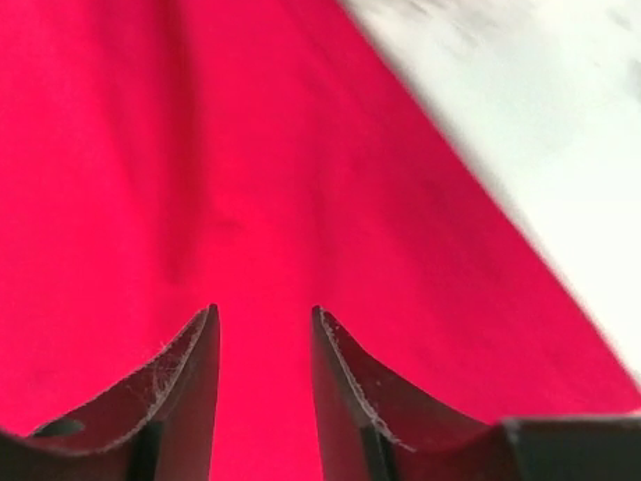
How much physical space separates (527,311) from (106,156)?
0.20 metres

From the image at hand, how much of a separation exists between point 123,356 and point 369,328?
0.433 feet

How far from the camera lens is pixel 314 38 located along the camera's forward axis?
0.21 m

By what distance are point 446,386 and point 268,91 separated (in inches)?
5.43

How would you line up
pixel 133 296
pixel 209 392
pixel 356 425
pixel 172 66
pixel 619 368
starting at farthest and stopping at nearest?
pixel 133 296 > pixel 172 66 > pixel 619 368 > pixel 209 392 > pixel 356 425

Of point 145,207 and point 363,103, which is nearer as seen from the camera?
point 363,103

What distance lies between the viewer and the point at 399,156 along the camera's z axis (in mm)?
211

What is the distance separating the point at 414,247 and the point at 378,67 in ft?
0.23

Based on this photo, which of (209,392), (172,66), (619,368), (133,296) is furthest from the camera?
(133,296)

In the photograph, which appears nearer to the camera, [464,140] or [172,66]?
[464,140]

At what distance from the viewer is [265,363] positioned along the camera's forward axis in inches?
9.49

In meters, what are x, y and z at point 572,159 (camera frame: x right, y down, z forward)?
(0.085, -0.027, 0.192)

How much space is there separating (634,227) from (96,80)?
0.760 feet

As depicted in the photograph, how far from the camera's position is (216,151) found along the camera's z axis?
23.4cm

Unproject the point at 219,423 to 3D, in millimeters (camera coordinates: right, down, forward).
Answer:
(-48, 86, 253)

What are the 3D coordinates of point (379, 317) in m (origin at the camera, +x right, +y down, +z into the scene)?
(0.023, 0.031, 0.221)

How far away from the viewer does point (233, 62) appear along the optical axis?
228mm

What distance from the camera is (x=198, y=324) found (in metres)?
0.13

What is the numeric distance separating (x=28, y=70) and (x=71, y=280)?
0.11m

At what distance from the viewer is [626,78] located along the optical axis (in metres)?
0.18

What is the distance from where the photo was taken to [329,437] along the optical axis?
10.4 cm

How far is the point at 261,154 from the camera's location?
229 mm

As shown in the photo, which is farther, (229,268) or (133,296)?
(133,296)
